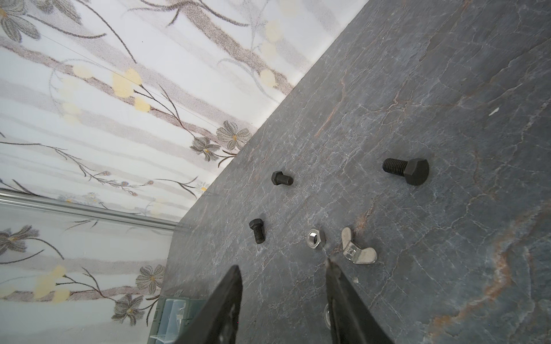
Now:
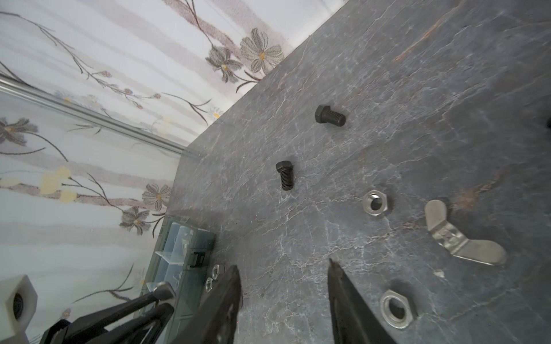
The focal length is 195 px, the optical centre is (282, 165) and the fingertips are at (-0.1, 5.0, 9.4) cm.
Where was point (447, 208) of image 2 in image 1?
[352, 232]
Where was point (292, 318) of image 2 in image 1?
out of view
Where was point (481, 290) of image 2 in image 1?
[377, 284]
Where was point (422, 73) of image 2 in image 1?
[330, 143]
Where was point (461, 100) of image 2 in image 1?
[350, 158]
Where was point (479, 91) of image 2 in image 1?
[357, 152]
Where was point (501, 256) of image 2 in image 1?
[375, 256]
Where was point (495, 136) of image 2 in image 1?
[368, 178]
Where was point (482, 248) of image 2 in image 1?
[366, 253]
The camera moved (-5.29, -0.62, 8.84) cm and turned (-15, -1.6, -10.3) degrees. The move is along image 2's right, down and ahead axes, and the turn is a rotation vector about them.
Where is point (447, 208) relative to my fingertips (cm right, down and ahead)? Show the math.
Same point in image 1: (352, 232)
Lens distortion: small
With the camera's turn undone = (352, 232) rotated by (15, 1.6, 10.3) degrees = (346, 190)
Shift in x = 346 - 447 = -101 px
Pixels from centre = 346 - 282 = 64 px
Depth = (focal length * move right - pixels from centre * move ahead) / shift = (195 * (-5.29) - 64 * 8.84) / (-101) = (-1031.55 - 565.76) / (-101) = -1597.31 / (-101) = 15.8 cm
Right of the camera ≈ 13.4 cm
Down from the camera ≈ 3.3 cm
Offset = (right, down, depth) - fingertips = (13.4, 3.3, 15.8) - (-0.1, 5.0, 9.4) = (13.5, -1.7, 6.4) cm
Would closing now pinch that exact spot? no
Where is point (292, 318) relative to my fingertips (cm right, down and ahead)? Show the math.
Same point in image 1: out of view, so can't triangulate
Depth ≈ 23.1 cm
Right of the camera ≈ 1.2 cm
Down from the camera ≈ 17.1 cm
Offset = (right, down, depth) - fingertips = (1.2, 17.1, 23.1) - (-0.1, 5.0, 9.4) = (1.3, 12.1, 13.7) cm
Would closing now pinch that exact spot? no
